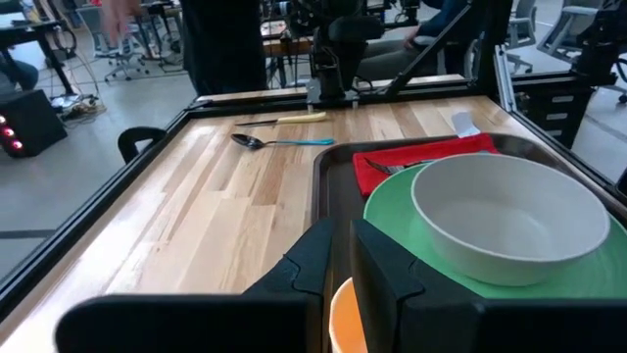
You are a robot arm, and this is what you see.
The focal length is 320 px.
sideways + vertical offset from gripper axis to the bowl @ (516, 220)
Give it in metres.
You'd move 0.224 metres to the right and 0.115 metres down.
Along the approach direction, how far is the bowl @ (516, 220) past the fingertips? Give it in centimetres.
Close to 23.4 centimetres.
